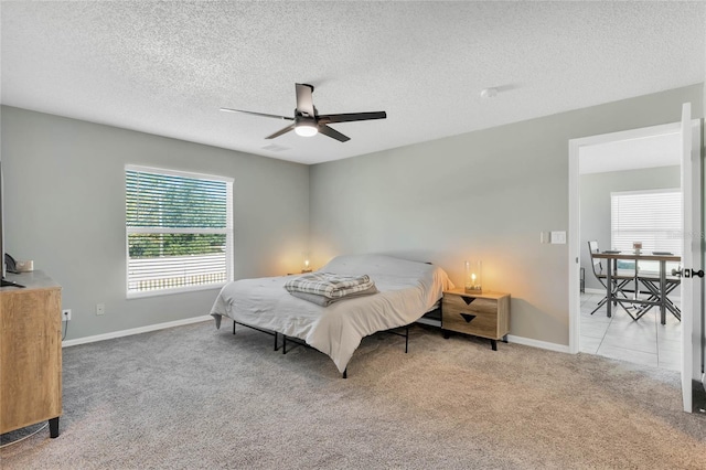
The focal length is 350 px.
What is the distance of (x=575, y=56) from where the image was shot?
2.43 m

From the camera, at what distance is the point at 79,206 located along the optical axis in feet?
12.5

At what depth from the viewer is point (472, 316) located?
375 centimetres

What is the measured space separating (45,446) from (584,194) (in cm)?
862

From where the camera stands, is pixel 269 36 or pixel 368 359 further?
pixel 368 359

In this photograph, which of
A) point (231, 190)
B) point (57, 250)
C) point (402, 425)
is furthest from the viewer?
point (231, 190)

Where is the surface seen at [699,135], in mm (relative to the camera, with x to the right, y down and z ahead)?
(2425, -698, 2469)

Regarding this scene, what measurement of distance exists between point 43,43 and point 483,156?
3969 mm

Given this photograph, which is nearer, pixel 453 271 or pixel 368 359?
pixel 368 359

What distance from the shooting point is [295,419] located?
2236 millimetres

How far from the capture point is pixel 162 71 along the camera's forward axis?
104 inches

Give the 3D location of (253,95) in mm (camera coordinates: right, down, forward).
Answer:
(-874, -1222, 3092)

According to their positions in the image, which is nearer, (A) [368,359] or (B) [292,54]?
(B) [292,54]

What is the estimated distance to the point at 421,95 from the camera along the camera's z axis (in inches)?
123

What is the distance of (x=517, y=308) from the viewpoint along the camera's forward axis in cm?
386

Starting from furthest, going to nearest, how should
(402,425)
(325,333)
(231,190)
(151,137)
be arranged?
(231,190) > (151,137) > (325,333) > (402,425)

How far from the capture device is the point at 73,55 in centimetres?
242

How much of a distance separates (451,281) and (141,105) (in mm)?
3844

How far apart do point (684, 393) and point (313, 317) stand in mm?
2637

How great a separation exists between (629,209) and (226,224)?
7.34 metres

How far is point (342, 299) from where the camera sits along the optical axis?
10.2ft

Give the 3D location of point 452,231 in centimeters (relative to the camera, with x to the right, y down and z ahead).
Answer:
(124, -5, 440)

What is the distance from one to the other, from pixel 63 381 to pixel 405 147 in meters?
4.33
